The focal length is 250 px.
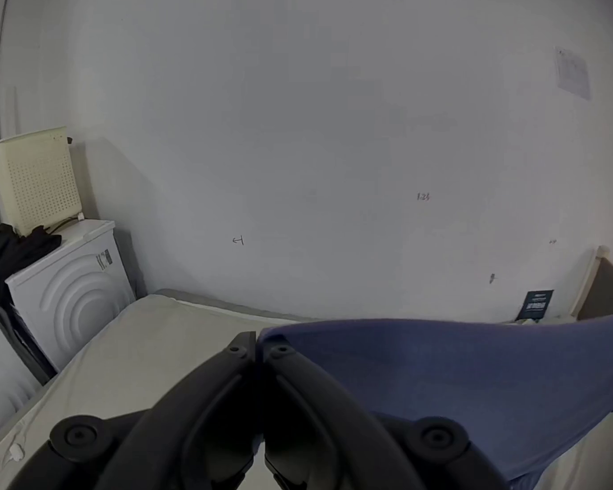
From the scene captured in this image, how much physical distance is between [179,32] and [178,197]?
65.8cm

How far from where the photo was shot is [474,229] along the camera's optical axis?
0.74 meters

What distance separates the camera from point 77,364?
55.6 cm

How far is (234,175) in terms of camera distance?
0.82 metres

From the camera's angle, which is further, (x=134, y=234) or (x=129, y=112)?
(x=134, y=234)

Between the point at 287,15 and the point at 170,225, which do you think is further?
the point at 170,225

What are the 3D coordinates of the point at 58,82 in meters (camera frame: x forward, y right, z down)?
(0.725, -1.368, -0.920)

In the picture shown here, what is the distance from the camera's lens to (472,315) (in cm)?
87.3

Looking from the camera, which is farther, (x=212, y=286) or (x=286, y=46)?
(x=212, y=286)

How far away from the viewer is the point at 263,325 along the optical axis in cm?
87.1

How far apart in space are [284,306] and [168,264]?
22.82 inches

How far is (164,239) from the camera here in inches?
39.63

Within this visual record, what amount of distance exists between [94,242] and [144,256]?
0.942 feet

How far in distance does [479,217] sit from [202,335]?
1015 mm

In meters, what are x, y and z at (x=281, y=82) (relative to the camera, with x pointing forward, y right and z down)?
(0.661, -0.060, -0.492)

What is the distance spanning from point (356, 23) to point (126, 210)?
122.4 cm

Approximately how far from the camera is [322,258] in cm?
88.8

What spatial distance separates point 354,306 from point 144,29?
1399 millimetres

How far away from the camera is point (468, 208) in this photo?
0.72 metres

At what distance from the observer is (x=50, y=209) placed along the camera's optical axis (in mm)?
724

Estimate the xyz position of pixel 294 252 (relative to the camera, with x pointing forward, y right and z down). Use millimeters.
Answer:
(901, -40, 29)
